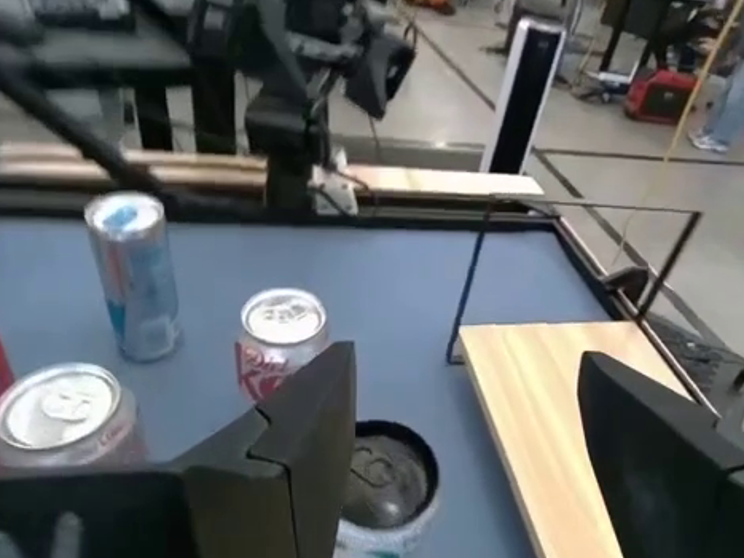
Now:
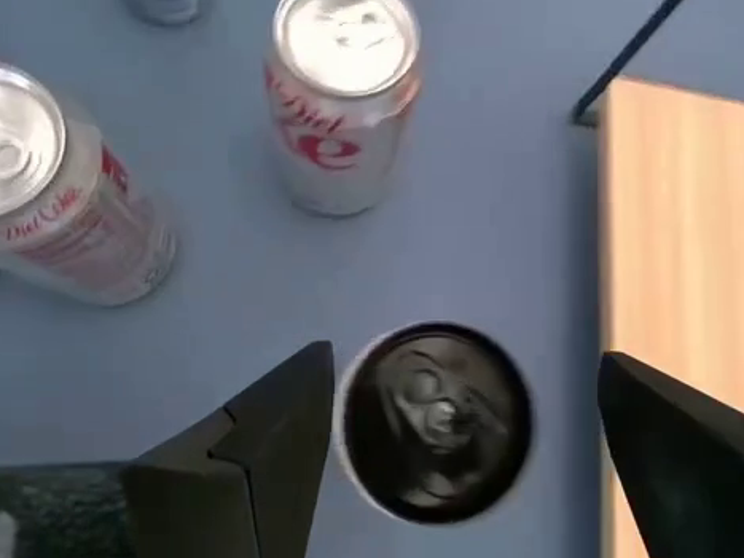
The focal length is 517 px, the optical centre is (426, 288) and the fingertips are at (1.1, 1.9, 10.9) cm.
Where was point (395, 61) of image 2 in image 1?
[314, 324]
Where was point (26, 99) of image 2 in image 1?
[96, 380]
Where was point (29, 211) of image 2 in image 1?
[92, 439]
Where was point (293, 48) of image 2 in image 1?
[253, 327]
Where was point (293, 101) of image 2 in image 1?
[255, 356]
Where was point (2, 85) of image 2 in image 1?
[84, 374]
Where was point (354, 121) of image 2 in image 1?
[296, 361]
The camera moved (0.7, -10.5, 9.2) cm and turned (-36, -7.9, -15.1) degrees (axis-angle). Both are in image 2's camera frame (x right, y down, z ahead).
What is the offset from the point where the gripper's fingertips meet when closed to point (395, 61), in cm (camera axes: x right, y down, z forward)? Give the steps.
Same point in image 1: (314, 324)
Lens distortion: small
Without the rotation = (314, 324) rotated by (36, 7.9, 15.1) degrees = (417, -57)
Parallax in y = -57 - 61 = -118 px
Pixels from centre = -57 - 288 = -345 px
Depth = (focal length × move down - pixels from centre × move ahead) / parallax = (517 × (-10.5) - (-345) × 9.2) / (-118) = (-5428.5 - (-3174)) / (-118) = -2254.5 / (-118) = 19.1 cm
Right of the camera = (x - centre x) × depth / focal length = (395 - 426) × 19.1 / 517 = -1.1 cm
Down from the camera = (y - centre y) × depth / focal length = (61 - 288) × 19.1 / 517 = -8.4 cm
From the fingertips = (right, down, depth) - fingertips = (-1.1, -8.4, 19.1) - (1.1, 1.9, 10.9) = (-2.2, -10.3, 8.2) cm
Between the fingers? no
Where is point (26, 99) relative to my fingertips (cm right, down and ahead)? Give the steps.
Same point in image 1: (96, 380)
Lens distortion: small
Without the rotation = (96, 380) rotated by (36, 7.9, 15.1) degrees = (183, -45)
Parallax in x = 183 - 26 = 157 px
Pixels from centre = 183 - 426 = -243 px
Depth = (focal length × move right - pixels from centre × move ahead) / parallax = (517 × 0.7 - (-243) × 9.2) / 157 = (361.9 - (-2235.6)) / 157 = 2597.5 / 157 = 16.5 cm
Right of the camera ≈ -13.0 cm
Down from the camera ≈ -6.1 cm
From the fingertips = (right, down, depth) - fingertips = (-13.0, -6.1, 16.5) - (1.1, 1.9, 10.9) = (-14.1, -8.0, 5.6) cm
Between the fingers? no
